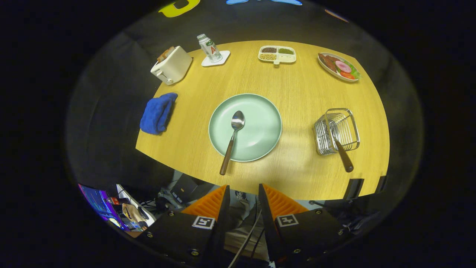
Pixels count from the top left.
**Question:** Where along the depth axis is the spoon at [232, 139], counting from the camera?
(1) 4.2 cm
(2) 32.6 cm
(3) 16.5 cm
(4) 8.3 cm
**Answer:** (2) 32.6 cm

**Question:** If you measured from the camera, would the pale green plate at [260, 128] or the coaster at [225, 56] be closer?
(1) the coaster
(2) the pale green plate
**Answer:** (2) the pale green plate

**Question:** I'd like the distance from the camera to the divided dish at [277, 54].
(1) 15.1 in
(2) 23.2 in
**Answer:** (1) 15.1 in

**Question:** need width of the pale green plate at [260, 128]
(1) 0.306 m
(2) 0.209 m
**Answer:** (2) 0.209 m

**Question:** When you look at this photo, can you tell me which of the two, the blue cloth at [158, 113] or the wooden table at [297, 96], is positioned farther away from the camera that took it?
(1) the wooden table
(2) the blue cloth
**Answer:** (2) the blue cloth

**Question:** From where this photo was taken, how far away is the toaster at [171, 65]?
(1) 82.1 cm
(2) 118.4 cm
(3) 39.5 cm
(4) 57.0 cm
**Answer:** (3) 39.5 cm

